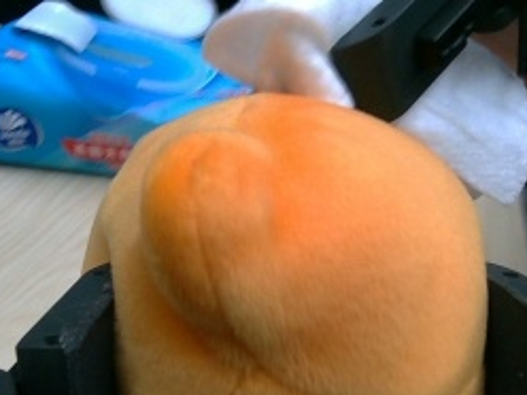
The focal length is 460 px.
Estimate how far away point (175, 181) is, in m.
0.068
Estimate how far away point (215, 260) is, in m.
0.065
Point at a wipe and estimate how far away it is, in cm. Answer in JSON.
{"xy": [270, 39], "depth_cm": 9.9}
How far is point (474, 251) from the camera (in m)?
0.079
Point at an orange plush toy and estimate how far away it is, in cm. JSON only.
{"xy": [285, 238], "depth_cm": 6.6}
